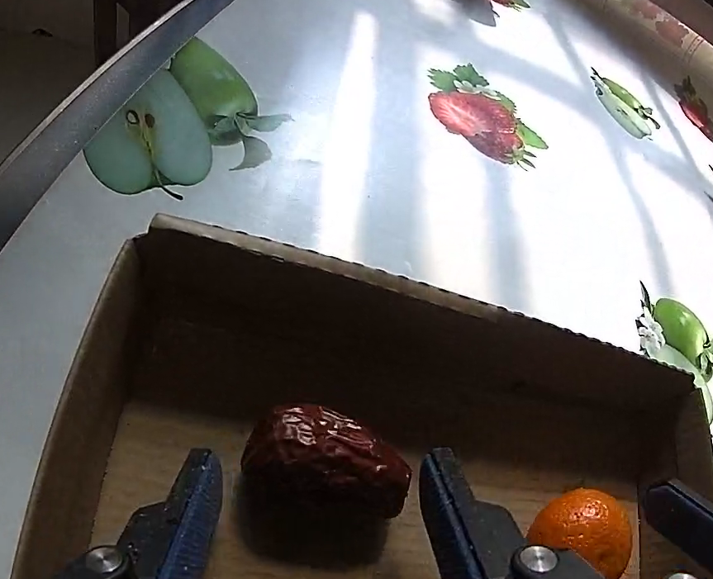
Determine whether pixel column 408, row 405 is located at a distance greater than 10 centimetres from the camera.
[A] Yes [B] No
[A] Yes
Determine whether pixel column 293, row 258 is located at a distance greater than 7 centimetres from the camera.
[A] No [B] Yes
[B] Yes
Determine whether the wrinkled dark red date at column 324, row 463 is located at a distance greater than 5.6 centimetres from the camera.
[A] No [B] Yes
[B] Yes
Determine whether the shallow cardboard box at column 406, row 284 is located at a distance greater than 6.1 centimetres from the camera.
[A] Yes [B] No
[A] Yes
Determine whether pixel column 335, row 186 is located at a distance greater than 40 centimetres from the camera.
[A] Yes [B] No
[B] No
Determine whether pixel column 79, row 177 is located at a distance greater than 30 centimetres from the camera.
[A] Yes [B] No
[B] No
